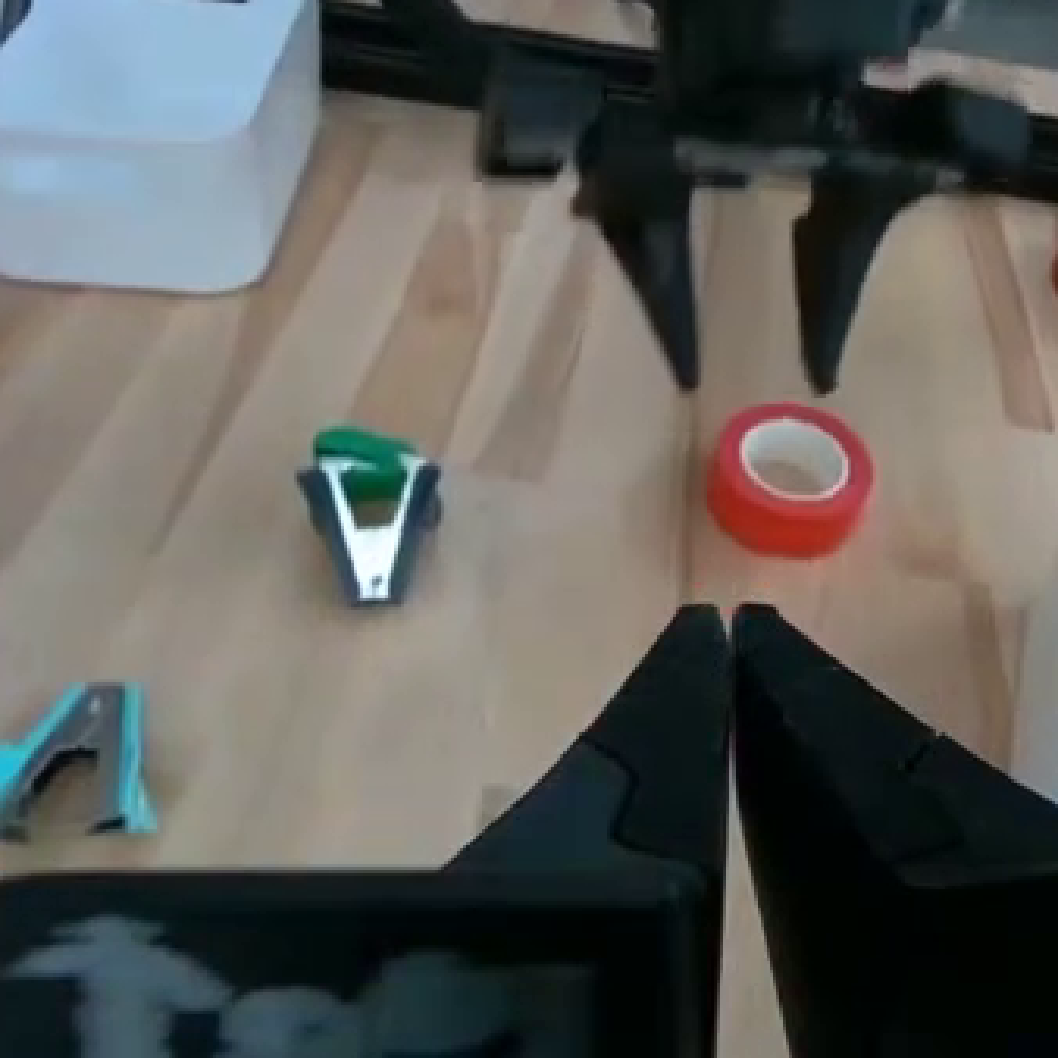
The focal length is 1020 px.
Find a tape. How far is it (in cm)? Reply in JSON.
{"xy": [793, 461], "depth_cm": 41.5}
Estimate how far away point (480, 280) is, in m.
0.487
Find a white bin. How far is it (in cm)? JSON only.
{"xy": [111, 151], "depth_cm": 39.2}
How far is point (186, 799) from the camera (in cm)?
30.1
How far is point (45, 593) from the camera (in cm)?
34.1
